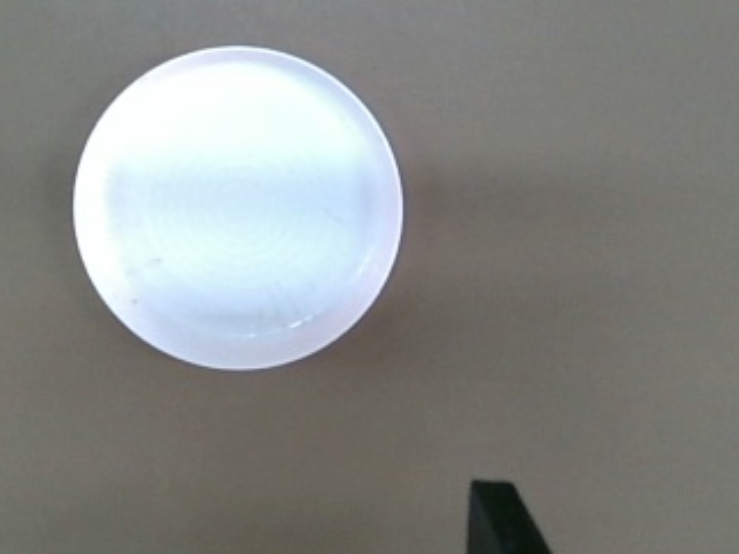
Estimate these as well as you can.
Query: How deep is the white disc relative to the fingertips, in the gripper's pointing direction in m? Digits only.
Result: 0.351
